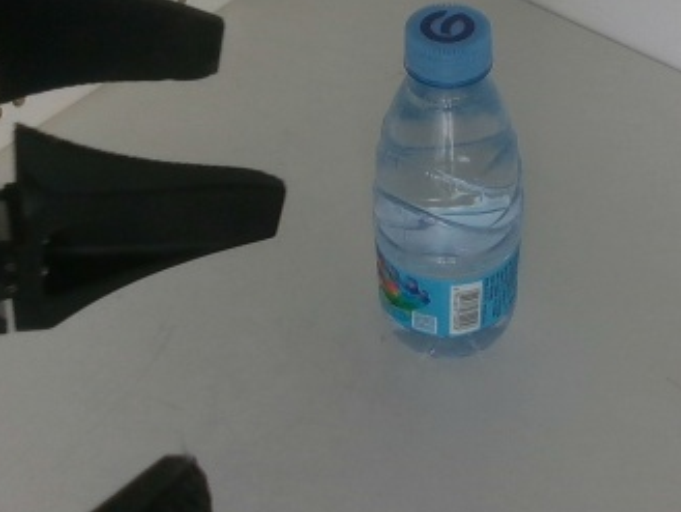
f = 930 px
Given point (x=307, y=475) and point (x=179, y=291), the farther one from the lens is point (x=179, y=291).
Straight-line distance, point (x=307, y=475) to point (x=257, y=363): 6.5 cm.
Point (x=309, y=202) lies at roughly 51.8 cm from the camera.
The depth at point (x=257, y=363) is 44.0 cm.
The real-world distance between point (x=584, y=496) and point (x=309, y=202) is approximately 22.3 cm.
The direct distance between point (x=179, y=291) and point (x=212, y=7) works out to 24.8 cm.
